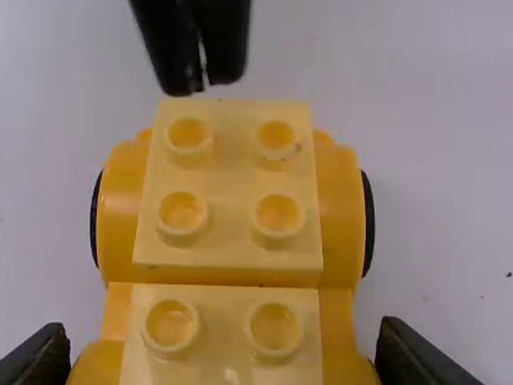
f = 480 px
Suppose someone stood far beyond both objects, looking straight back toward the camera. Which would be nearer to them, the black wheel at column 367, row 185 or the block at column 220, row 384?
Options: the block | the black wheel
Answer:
the black wheel
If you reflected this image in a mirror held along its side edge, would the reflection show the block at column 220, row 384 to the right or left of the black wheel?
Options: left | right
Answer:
right
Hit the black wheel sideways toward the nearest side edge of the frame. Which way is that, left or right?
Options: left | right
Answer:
right
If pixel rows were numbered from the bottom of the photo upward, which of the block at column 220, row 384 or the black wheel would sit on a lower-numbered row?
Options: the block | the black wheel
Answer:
the block
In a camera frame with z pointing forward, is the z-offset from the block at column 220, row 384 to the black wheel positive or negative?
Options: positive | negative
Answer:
positive
